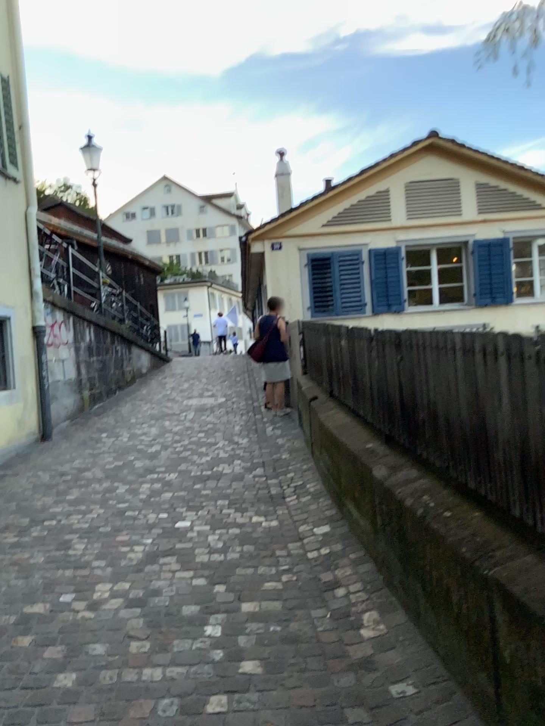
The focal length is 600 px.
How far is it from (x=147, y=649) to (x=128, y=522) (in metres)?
1.69

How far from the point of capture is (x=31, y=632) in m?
2.73

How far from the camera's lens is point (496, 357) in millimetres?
1897

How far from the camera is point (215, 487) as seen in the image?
491cm

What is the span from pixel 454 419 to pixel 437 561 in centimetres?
53

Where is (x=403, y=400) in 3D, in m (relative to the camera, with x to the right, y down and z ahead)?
(0.64, 0.22, 2.92)

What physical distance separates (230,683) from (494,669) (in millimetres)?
1019

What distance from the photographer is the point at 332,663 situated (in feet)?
7.90

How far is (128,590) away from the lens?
10.3 ft

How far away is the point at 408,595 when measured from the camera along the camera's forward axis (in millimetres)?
2600

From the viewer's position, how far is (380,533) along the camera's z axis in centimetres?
307

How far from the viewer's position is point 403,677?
7.40ft

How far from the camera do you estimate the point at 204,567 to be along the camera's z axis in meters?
3.38

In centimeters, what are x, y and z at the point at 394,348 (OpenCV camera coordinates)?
(61, -3, 299)

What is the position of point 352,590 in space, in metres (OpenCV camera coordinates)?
(0.40, 1.17, 2.99)
